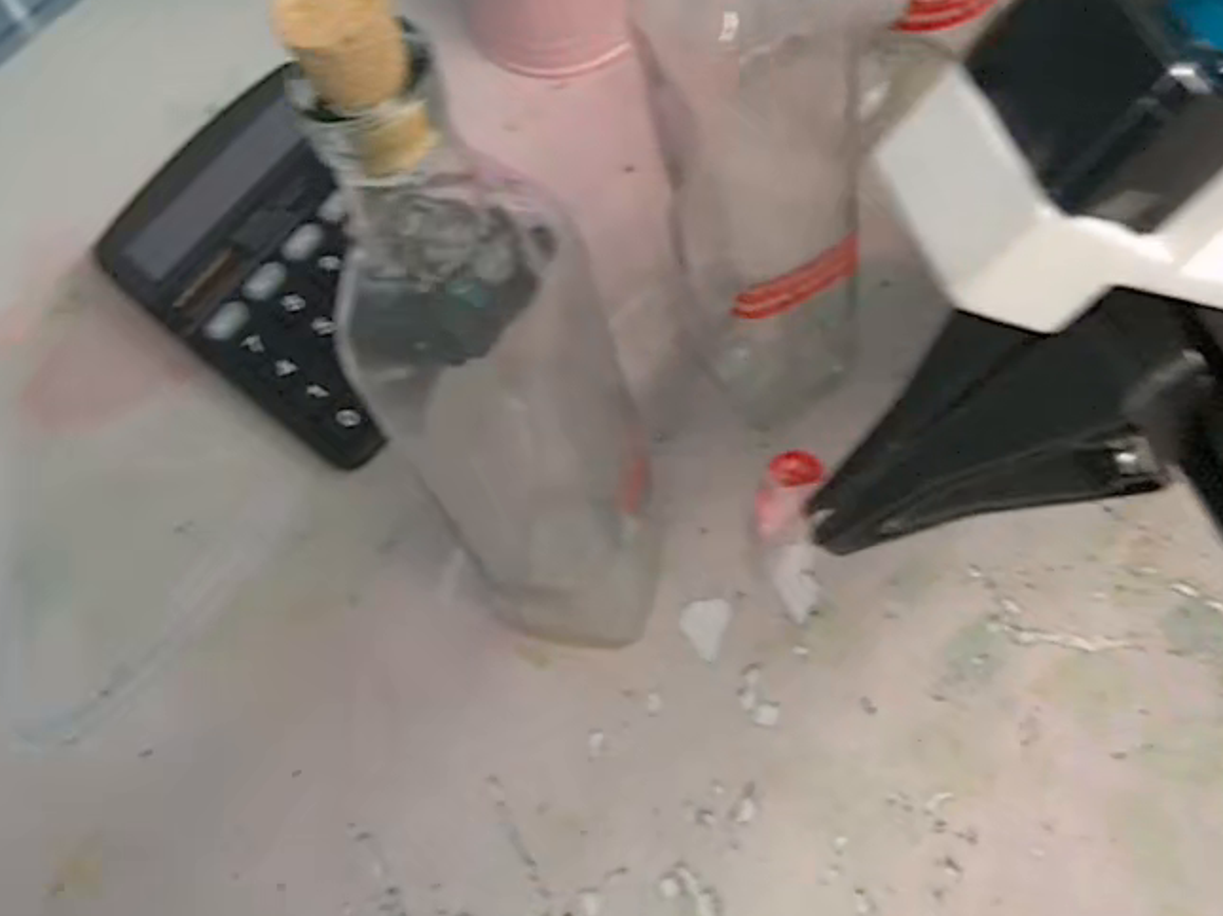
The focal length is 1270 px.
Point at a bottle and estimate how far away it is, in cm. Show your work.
Location: (473, 323)
Edge pixels: (341, 353), (586, 267)
Apparent span = sqrt((586 - 341)^2 + (353 - 267)^2) = 260 px
Actual span: about 6.3 cm
Distance = focal length * actual span / apparent span = 1270 * 6.3 / 260 = 30.8 cm
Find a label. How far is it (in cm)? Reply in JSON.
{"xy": [827, 268], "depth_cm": 43.5}
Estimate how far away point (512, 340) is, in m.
0.315
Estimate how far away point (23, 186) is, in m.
0.585
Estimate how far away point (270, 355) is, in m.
0.506
